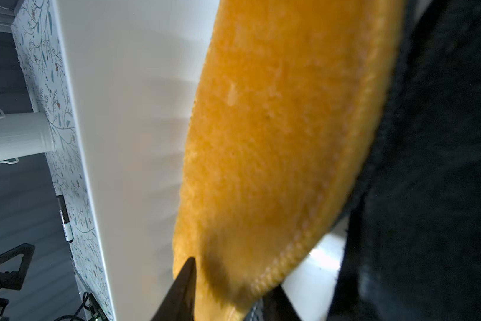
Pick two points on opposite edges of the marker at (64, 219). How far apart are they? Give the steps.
Physical span ≈ 14.2 cm
Opposite edges: (59, 195), (70, 242)
Span in the image = √((70 - 59)² + (242 - 195)²) = 48 px
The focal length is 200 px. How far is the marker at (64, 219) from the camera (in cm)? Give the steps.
Depth = focal length · physical span / span in the image = 200 · 14.2 / 48 = 59.2 cm
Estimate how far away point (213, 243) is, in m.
0.089
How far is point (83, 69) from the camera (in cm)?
8.8
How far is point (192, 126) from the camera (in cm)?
10.3
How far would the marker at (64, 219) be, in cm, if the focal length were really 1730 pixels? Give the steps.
Depth = focal length · physical span / span in the image = 1730 · 14.2 / 48 = 511.8 cm
